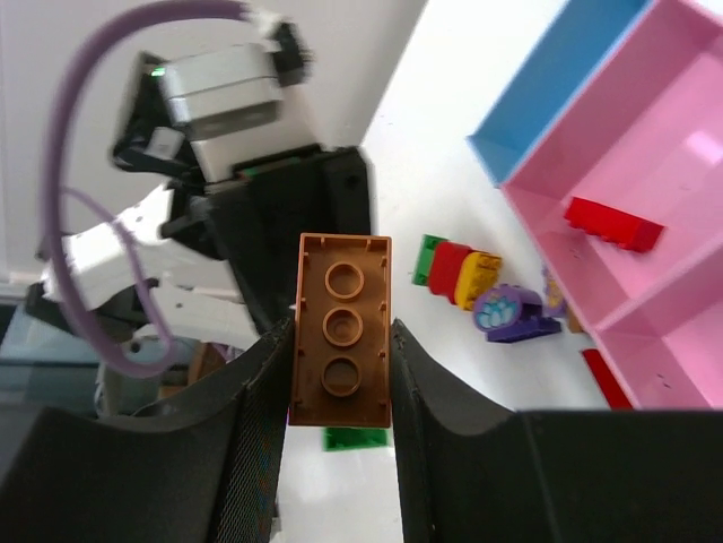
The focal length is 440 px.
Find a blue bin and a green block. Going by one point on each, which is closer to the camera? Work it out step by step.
Blue bin: pixel (589, 27), depth ≈ 36.3 cm
Green block: pixel (430, 242), depth ≈ 53.7 cm
Compare the depths: 36.3 < 53.7
Answer: blue bin
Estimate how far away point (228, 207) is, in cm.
20.5
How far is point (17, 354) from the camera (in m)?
3.843
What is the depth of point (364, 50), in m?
0.751
